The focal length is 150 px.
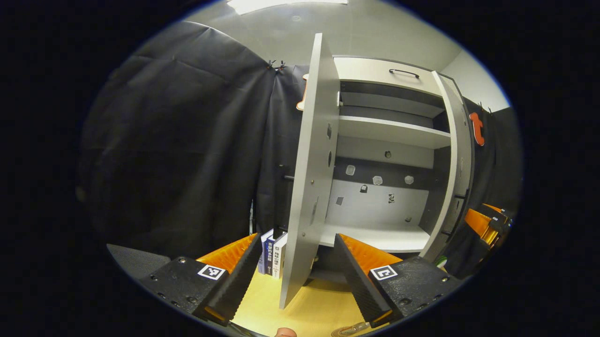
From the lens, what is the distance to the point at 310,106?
17.7 cm

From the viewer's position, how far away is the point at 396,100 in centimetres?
44.7

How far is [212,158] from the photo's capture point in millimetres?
528

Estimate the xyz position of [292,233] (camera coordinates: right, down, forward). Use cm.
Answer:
(-1.0, 9.8, 18.9)

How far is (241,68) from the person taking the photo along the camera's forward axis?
21.45 inches

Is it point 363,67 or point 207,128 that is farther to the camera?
point 207,128

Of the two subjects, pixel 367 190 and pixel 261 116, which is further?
pixel 261 116

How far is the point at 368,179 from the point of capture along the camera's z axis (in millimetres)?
634

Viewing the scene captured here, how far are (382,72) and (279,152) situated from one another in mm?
691

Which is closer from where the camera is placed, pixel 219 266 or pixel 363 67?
pixel 219 266

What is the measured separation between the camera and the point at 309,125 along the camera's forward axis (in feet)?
0.58

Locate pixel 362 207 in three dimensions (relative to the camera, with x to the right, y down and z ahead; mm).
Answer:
(296, 195, 640)

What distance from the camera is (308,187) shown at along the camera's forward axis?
198 mm

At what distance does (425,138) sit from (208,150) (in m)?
0.84

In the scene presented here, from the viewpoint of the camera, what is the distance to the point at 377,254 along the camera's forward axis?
9.0cm

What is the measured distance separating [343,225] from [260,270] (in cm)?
48.8

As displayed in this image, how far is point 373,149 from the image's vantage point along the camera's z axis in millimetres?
623

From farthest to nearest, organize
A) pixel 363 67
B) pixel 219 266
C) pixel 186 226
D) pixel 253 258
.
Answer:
pixel 186 226 → pixel 363 67 → pixel 253 258 → pixel 219 266

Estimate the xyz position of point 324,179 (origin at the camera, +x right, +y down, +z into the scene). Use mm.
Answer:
(52, 19, 305)

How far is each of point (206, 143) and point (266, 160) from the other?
1.204 ft

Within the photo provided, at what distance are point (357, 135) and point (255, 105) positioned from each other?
1.811 feet

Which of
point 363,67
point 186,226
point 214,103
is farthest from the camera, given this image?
point 214,103

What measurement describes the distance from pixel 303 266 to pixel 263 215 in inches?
23.13
